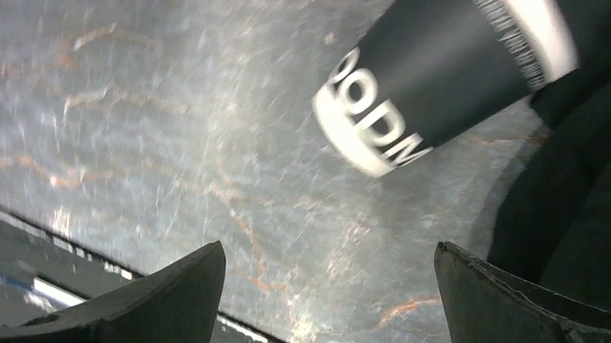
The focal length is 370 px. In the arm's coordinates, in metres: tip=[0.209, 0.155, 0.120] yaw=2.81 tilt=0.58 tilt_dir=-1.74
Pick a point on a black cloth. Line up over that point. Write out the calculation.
Black cloth: at (597, 234)
Where the gripper would land: (348, 180)
Error right in the image ≈ 0.141 m
Error up in the image ≈ -0.016 m
Image right, in the arm's axes = (cos(yaw), sin(yaw)) = (cos(2.81), sin(2.81)) = (-0.946, 0.326)
Image up, in the arm's axes = (-sin(yaw), cos(yaw)) = (-0.326, -0.946)
Move = error right * image right + error up * image up = 0.141 * (-0.946, 0.326) + (-0.016) * (-0.326, -0.946) = (-0.128, 0.061) m
New position = tip + move = (0.209, 0.155) + (-0.128, 0.061) = (0.081, 0.216) m
Length of the move = sqrt((-0.128)^2 + 0.061^2) = 0.142 m
Already lined up (within 0.02 m)? 0.142 >= 0.02, so no
